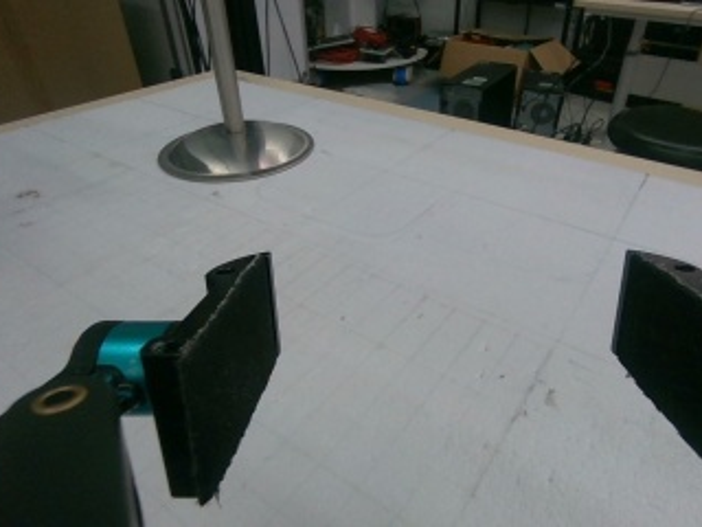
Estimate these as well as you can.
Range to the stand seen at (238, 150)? Approximately 45 centimeters.
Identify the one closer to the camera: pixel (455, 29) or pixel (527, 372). Pixel (527, 372).
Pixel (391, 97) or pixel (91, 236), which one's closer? Pixel (91, 236).
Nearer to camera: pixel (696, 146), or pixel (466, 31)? Pixel (696, 146).
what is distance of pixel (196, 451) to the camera Approximately 7 centimeters.
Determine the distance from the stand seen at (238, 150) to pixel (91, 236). Approximately 15 centimeters.
